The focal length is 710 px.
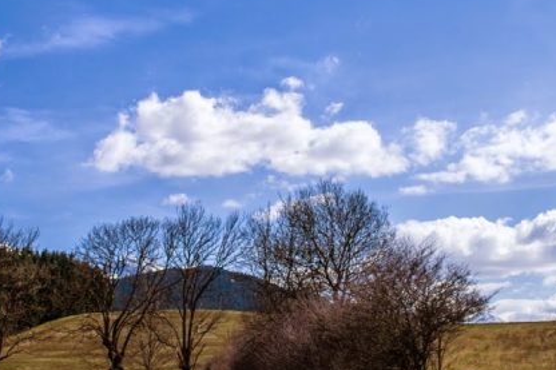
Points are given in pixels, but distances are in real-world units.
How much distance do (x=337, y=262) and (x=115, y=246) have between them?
1799 centimetres

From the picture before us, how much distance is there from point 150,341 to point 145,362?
15.3 ft

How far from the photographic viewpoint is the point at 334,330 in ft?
123

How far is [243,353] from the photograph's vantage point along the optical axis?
4847 cm

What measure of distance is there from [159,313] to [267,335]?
14.6 meters

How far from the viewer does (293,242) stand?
59609 mm

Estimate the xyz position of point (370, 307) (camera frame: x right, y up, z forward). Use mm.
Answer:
(4686, -6265, 35693)

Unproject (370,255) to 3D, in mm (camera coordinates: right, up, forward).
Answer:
(7391, -5749, 56157)

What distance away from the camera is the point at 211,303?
6488 cm

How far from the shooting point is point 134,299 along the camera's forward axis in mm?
56343

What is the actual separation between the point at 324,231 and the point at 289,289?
19.1ft

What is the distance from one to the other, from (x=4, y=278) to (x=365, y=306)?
113 feet

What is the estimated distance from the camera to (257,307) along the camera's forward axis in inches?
2346

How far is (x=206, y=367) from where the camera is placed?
2652 inches

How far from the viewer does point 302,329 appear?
40.0m

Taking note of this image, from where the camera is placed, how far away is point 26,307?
59436 mm

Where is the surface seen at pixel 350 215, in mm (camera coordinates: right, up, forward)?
(6136, -2718, 59316)

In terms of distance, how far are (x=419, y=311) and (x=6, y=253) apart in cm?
3786
